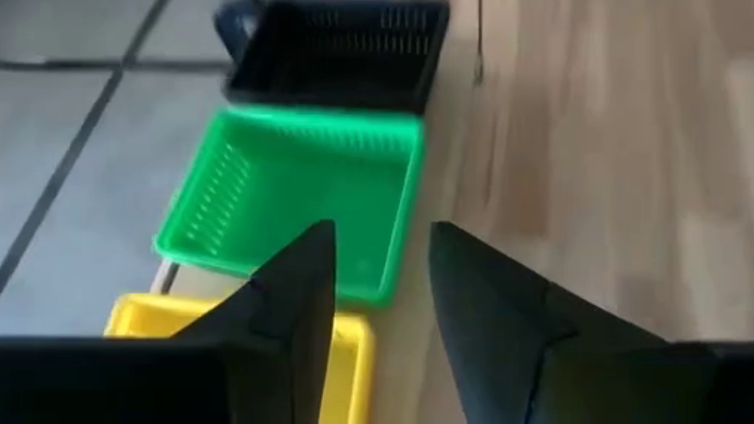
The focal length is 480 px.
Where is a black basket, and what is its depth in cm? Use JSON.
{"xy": [341, 52], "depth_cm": 45.7}
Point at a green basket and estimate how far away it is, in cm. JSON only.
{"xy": [295, 168], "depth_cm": 39.1}
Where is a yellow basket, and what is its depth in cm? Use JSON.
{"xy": [150, 314], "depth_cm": 29.0}
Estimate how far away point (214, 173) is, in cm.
35.7
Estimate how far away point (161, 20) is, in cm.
214.2
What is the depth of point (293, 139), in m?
0.38
